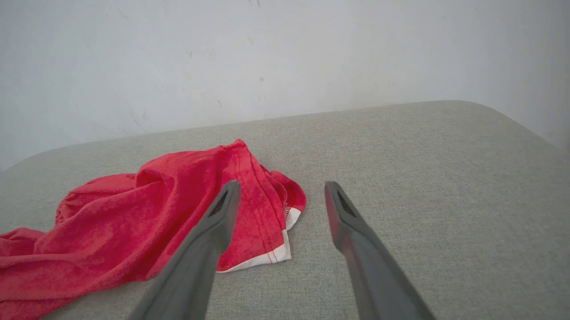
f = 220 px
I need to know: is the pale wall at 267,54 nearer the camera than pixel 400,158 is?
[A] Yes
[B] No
B
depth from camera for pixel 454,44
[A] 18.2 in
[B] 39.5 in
A
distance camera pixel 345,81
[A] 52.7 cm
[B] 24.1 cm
A
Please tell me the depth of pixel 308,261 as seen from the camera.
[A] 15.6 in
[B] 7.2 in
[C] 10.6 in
B
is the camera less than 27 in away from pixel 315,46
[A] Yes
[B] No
A
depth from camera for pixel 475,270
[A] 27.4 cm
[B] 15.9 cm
B
